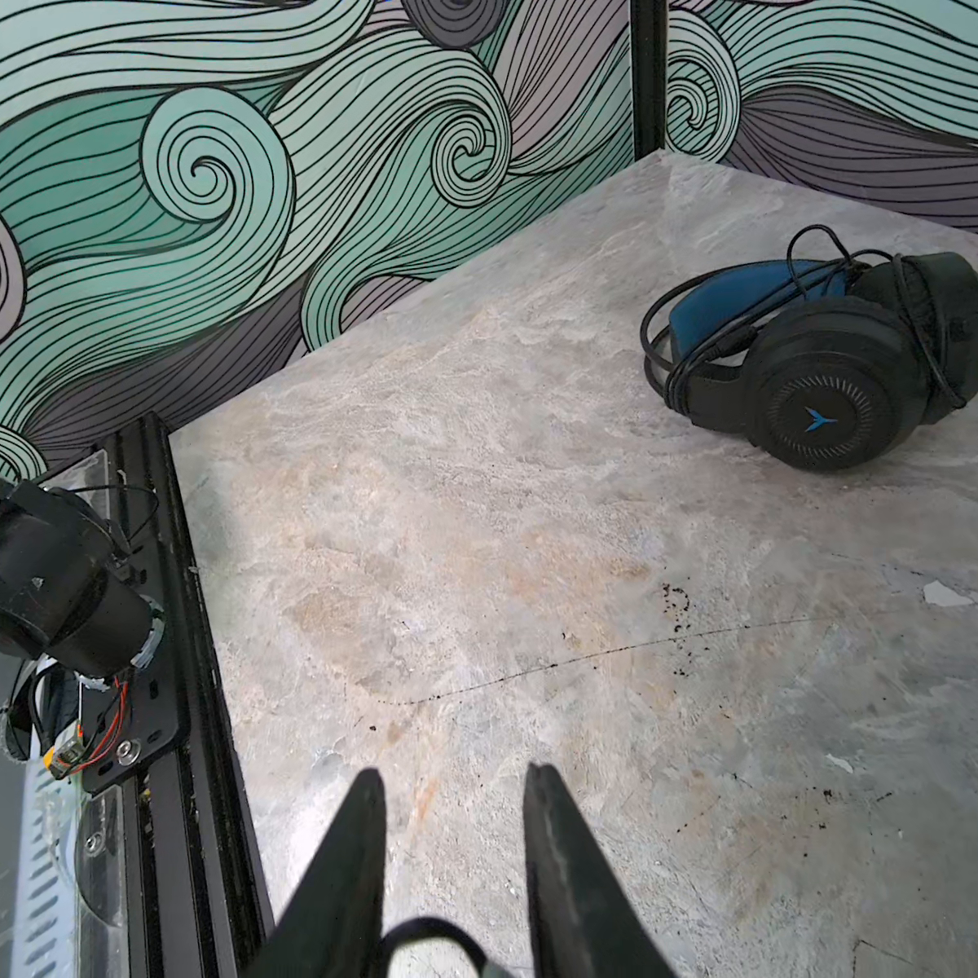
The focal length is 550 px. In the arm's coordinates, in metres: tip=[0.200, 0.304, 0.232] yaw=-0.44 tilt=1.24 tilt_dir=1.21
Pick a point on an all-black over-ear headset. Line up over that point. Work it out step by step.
All-black over-ear headset: pixel (868, 344)
Where the gripper would land: (569, 947)
Error right in the picture ≈ 0.212 m
Error up in the picture ≈ 0.233 m
Picture right, in the arm's axes = (cos(yaw), sin(yaw)) = (cos(-0.44), sin(-0.44)) = (0.905, -0.426)
Picture up, in the arm's axes = (-sin(yaw), cos(yaw)) = (0.426, 0.905)
Move = error right * picture right + error up * picture up = 0.212 * (0.905, -0.426) + 0.233 * (0.426, 0.905) = (0.291, 0.121) m
Goal = tip + move = (0.200, 0.304) + (0.291, 0.121) = (0.491, 0.425) m
Distance to move = sqrt(0.291^2 + 0.121^2) = 0.315 m
Already lined up (within 0.02 m)? 0.315 >= 0.02, so no
